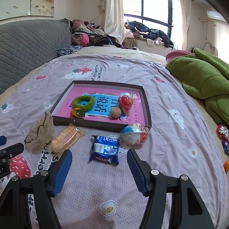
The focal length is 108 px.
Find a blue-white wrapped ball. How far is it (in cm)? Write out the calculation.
Position in the image: (135, 135)
Opposite edges: (133, 123), (135, 145)
Apparent span = sqrt((135 - 133)^2 + (145 - 123)^2) = 22 px
Physical span: about 4.9 cm
Distance from the camera = focal length * physical span / apparent span = 108 * 4.9 / 22 = 24.1 cm
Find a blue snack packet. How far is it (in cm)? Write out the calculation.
Position in the image: (105, 150)
Opposite edges: (91, 148), (118, 151)
Apparent span = sqrt((118 - 91)^2 + (151 - 148)^2) = 27 px
Physical span: about 5.8 cm
Distance from the camera = focal length * physical span / apparent span = 108 * 5.8 / 27 = 23.2 cm
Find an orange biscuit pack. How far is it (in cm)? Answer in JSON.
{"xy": [66, 136], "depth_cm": 24.6}
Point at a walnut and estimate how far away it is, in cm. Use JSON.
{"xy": [115, 112], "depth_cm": 30.6}
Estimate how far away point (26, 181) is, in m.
0.063
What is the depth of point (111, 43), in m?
1.622
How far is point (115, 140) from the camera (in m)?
0.238
